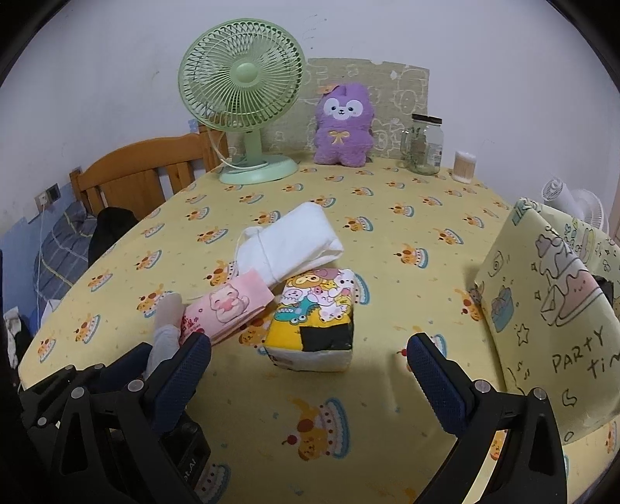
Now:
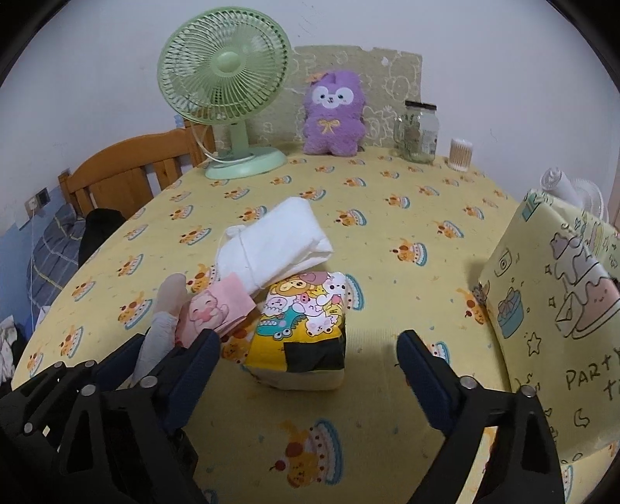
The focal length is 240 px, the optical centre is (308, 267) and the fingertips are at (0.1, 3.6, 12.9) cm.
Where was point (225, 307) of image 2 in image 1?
[246, 298]
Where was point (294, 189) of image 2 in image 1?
[306, 196]
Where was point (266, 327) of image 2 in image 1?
[283, 313]
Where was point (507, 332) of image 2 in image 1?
[499, 327]
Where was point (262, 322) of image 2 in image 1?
[280, 310]
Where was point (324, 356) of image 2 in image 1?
[334, 340]
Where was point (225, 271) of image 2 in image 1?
[244, 268]
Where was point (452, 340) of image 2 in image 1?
[449, 333]
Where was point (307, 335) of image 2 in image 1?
[320, 321]
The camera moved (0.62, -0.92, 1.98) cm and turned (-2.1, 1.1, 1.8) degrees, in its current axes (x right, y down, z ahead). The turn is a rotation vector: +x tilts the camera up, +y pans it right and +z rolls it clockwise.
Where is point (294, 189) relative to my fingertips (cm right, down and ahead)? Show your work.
Same point in image 1: (306, 196)
Lens distortion: small
With the camera's turn undone = (306, 196) rotated by (2.1, -1.1, -1.8) degrees = (299, 186)
Shift in x = 299 - 294 = 5 px, too small to triangulate
Estimated depth: about 33.6 cm
Right of the camera: about -2.0 cm
Down from the camera: about -11.3 cm
From the fingertips = (right, down, depth) - fingertips = (-2.0, -11.3, 33.6) - (0.1, 3.6, 12.9) = (-2.1, -14.9, 20.7) cm
Between the fingers? no
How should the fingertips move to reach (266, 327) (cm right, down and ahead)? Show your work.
Same point in image 1: (283, 313)
Lens distortion: small
With the camera's turn undone = (283, 313) rotated by (2.1, -1.1, -1.8) degrees = (280, 305)
Shift in y = 305 - 327 = -22 px
Pixels from centre = 305 - 267 = 38 px
Depth = (focal length * move down - pixels from centre * move ahead) / shift = (240 * (-0.92) - 38 * 1.98) / (-22) = (-220.8 - 75.24) / (-22) = -296.04 / (-22) = 13.5 cm
Right of the camera = (x - centre x) * depth / focal length = (266 - 308) * 13.5 / 240 = -2.4 cm
Down from the camera = (y - centre y) * depth / focal length = (327 - 267) * 13.5 / 240 = 3.4 cm
From the fingertips = (right, down, depth) - fingertips = (-2.4, 3.4, 13.5) - (0.1, 3.6, 12.9) = (-2.5, -0.2, 0.6) cm
Between the fingers? maybe
